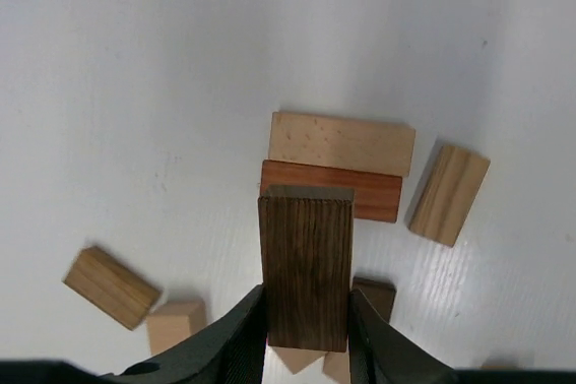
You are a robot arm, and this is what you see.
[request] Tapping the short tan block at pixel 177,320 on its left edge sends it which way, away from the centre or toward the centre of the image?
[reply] toward the centre
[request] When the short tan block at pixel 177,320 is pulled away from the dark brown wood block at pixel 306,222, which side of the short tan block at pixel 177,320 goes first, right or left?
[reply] left
